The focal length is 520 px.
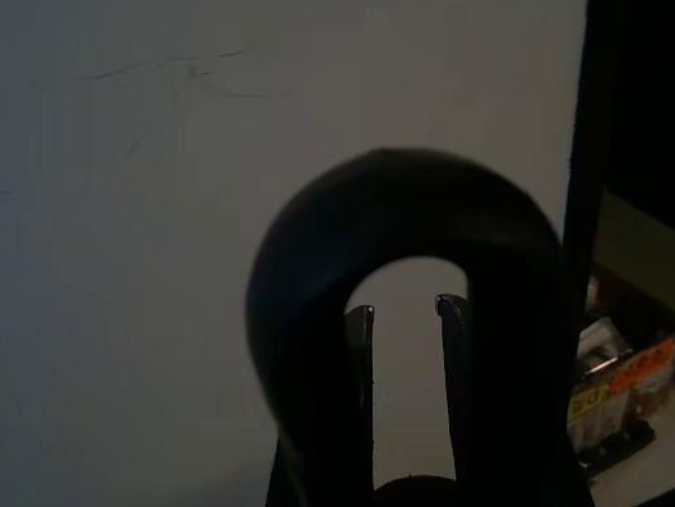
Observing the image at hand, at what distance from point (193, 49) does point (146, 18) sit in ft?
0.08

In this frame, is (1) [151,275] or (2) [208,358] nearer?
(1) [151,275]

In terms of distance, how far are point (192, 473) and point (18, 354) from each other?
17.4cm

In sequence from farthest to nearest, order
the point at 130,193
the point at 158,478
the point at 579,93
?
the point at 158,478
the point at 579,93
the point at 130,193

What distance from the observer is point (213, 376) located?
0.38 m

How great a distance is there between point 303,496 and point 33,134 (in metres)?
0.25

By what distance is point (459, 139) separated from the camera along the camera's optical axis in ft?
1.11

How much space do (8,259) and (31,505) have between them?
20.7cm

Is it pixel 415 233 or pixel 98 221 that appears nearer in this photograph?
pixel 415 233

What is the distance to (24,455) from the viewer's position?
1.196ft

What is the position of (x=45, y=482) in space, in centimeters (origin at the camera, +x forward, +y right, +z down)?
(38.4, -20.7, 16.1)

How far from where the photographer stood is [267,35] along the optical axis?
267 mm

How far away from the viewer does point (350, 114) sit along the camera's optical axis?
30.5cm

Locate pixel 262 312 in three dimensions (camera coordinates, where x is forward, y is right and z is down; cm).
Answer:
(8.1, -1.2, 0.9)

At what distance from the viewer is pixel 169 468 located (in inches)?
16.43

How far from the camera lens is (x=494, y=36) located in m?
0.30

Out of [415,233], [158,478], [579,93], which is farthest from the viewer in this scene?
[158,478]

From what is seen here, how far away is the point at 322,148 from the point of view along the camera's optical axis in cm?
31.2

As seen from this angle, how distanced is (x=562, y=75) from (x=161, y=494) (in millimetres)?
439

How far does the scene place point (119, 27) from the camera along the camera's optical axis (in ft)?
0.80

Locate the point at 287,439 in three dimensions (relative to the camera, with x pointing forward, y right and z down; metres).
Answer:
(0.079, -0.007, 0.028)

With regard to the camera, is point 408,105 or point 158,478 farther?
point 158,478

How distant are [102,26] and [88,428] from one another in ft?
0.88
